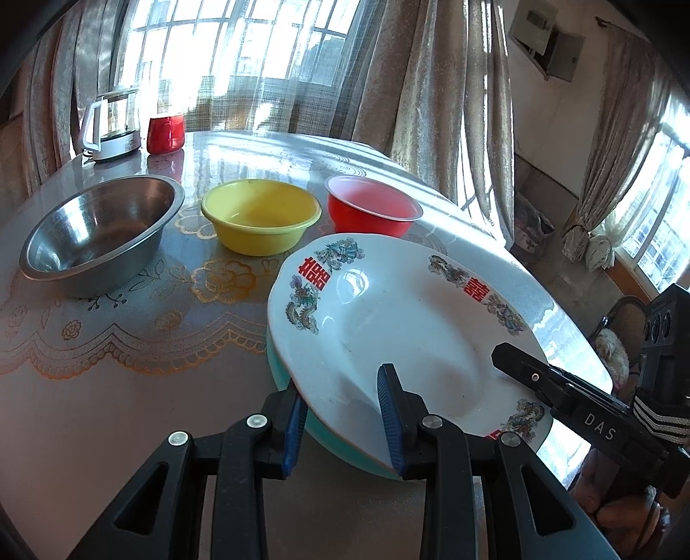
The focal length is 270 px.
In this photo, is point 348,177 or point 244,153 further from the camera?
point 244,153

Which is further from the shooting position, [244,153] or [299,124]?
[299,124]

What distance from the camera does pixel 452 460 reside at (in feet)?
0.195

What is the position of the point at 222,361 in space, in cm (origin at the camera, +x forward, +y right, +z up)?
(15.4, -7.7, -3.9)

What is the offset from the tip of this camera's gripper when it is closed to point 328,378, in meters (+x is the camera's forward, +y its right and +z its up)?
(-0.016, -0.006, 0.000)

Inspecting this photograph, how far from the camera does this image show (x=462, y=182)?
0.998m

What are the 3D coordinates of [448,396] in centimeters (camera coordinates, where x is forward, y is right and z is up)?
(16.0, 7.1, -6.4)

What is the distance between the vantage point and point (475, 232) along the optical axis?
0.451 metres

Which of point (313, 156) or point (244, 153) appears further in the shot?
point (313, 156)

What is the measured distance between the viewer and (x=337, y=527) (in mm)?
100

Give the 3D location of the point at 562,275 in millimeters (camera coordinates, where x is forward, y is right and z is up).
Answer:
(1488, 1660, 193)

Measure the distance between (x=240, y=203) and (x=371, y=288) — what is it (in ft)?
0.578

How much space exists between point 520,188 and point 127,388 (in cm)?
247.6

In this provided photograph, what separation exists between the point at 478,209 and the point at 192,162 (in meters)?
1.213

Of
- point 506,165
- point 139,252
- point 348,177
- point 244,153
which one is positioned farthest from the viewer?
point 506,165

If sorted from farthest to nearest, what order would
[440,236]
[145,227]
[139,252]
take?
[440,236], [145,227], [139,252]

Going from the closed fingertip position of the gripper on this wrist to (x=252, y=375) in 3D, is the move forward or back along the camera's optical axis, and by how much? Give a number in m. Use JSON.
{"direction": "forward", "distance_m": 0.023}

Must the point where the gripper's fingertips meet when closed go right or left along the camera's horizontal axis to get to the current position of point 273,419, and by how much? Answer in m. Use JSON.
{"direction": "left", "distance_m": 0.023}

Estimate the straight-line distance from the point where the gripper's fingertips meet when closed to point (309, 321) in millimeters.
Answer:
32

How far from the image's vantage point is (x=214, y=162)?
400mm

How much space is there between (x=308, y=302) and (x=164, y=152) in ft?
1.734

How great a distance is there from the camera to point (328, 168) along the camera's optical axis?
48.3 cm

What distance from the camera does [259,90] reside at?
69.1 cm

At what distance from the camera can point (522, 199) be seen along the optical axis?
159.3 cm

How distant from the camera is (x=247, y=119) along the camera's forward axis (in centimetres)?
79.0

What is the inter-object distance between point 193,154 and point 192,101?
60.0 cm

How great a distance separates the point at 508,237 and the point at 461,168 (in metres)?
0.600
